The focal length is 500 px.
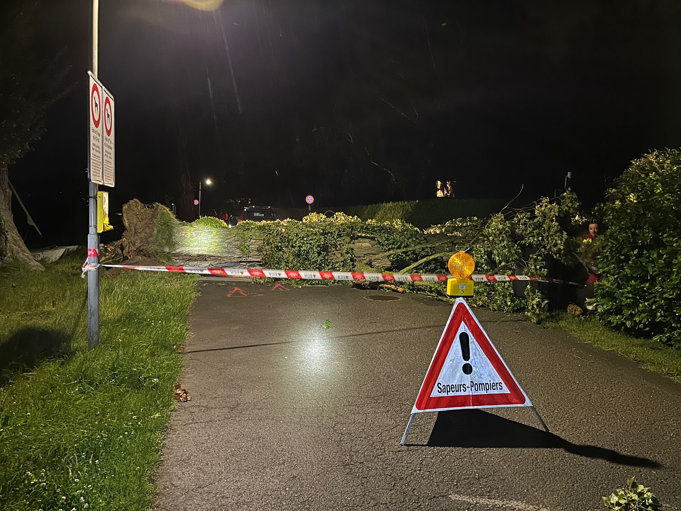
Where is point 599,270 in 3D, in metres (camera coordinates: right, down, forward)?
(3.84, 0.22, 7.44)

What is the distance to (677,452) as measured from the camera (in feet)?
12.6

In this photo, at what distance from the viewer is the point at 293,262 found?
1210 cm

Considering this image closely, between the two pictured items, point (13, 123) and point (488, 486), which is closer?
point (488, 486)

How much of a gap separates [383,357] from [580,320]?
3866mm

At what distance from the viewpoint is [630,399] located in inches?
195

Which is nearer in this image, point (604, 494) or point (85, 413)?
point (604, 494)

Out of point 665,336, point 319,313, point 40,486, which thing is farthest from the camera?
point 319,313

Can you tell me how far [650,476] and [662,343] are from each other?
4427 millimetres

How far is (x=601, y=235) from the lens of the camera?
773 centimetres

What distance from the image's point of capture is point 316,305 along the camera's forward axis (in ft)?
31.8

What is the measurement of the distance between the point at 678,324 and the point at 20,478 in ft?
23.3

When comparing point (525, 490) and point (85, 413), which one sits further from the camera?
point (85, 413)

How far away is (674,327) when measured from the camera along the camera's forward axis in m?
6.68

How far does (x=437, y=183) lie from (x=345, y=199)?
39.1ft

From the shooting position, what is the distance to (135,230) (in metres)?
13.1

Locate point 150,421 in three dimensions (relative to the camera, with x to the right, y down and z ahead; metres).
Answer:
(-1.55, 1.35, 4.10)

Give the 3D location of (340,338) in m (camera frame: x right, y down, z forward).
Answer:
(0.00, 1.19, 7.17)

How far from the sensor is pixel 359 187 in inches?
1555

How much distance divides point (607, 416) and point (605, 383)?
994 millimetres

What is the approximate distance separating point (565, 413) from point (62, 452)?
13.5ft

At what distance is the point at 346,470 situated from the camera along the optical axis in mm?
3473

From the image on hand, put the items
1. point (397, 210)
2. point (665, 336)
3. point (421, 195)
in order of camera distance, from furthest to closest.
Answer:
point (421, 195)
point (397, 210)
point (665, 336)
